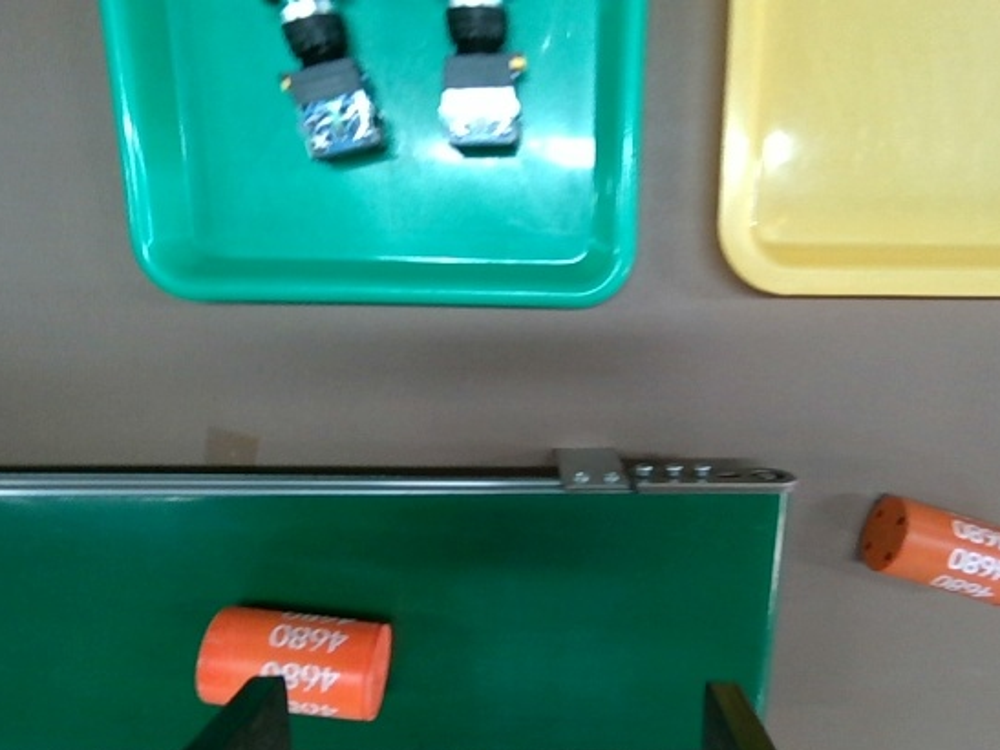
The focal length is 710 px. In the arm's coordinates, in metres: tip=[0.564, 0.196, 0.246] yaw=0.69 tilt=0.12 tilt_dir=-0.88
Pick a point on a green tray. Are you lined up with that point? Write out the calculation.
Green tray: pixel (238, 220)
Where the gripper would land: (525, 444)
Error right in the picture ≈ -0.149 m
Error up in the picture ≈ 0.124 m
Picture right, in the arm's axes = (cos(yaw), sin(yaw)) = (cos(0.69), sin(0.69)) = (0.771, 0.637)
Picture up, in the arm's axes = (-sin(yaw), cos(yaw)) = (-0.637, 0.771)
Move = error right × picture right + error up × picture up = -0.149 × (0.771, 0.637) + 0.124 × (-0.637, 0.771) = (-0.194, 0.001) m
Target = tip + move = (0.564, 0.196) + (-0.194, 0.001) = (0.370, 0.197) m
Length of the move = √((-0.194)² + 0.001²) = 0.194 m
Lined up (within 0.02 m)? 0.194 ≥ 0.02, so no
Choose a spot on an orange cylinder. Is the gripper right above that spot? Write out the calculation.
Orange cylinder: pixel (331, 659)
Where the gripper would land: (525, 444)
Error right in the picture ≈ -0.089 m
Error up in the picture ≈ -0.077 m
Picture right, in the arm's axes = (cos(yaw), sin(yaw)) = (cos(0.69), sin(0.69)) = (0.771, 0.637)
Picture up, in the arm's axes = (-sin(yaw), cos(yaw)) = (-0.637, 0.771)
Move = error right × picture right + error up × picture up = -0.089 × (0.771, 0.637) + (-0.077) × (-0.637, 0.771) = (-0.020, -0.116) m
Target = tip + move = (0.564, 0.196) + (-0.020, -0.116) = (0.544, 0.080) m
Length of the move = √((-0.020)² + (-0.116)²) = 0.118 m
Lined up (within 0.02 m)? 0.118 ≥ 0.02, so no
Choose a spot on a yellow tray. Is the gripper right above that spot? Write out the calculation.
Yellow tray: pixel (920, 147)
Where the gripper would land: (525, 444)
Error right in the picture ≈ 0.206 m
Error up in the picture ≈ 0.157 m
Picture right, in the arm's axes = (cos(yaw), sin(yaw)) = (cos(0.69), sin(0.69)) = (0.771, 0.637)
Picture up, in the arm's axes = (-sin(yaw), cos(yaw)) = (-0.637, 0.771)
Move = error right × picture right + error up × picture up = 0.206 × (0.771, 0.637) + 0.157 × (-0.637, 0.771) = (0.059, 0.252) m
Target = tip + move = (0.564, 0.196) + (0.059, 0.252) = (0.623, 0.448) m
Length of the move = √(0.059² + 0.252²) = 0.259 m
Lined up (within 0.02 m)? 0.259 ≥ 0.02, so no
